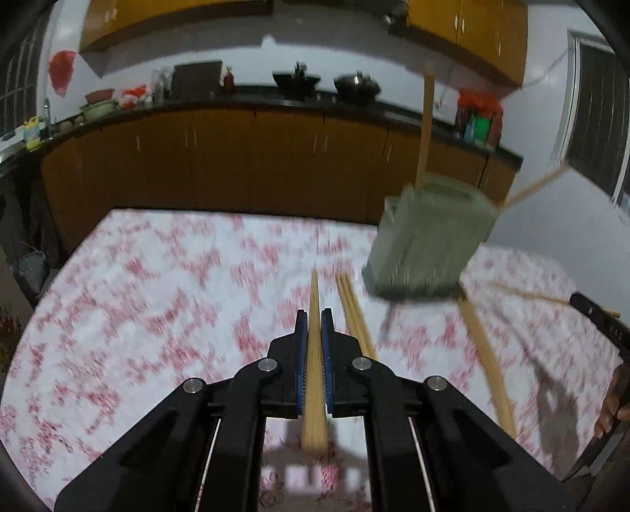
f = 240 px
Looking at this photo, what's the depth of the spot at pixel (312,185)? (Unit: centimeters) ~143.9 centimeters
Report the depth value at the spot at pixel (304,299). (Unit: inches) ~10.9 inches
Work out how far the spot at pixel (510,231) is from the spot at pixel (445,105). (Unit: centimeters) ~118.1 centimeters
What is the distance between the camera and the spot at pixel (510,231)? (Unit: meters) ~1.467 meters
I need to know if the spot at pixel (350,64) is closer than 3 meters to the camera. yes
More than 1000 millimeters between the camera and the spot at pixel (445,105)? yes
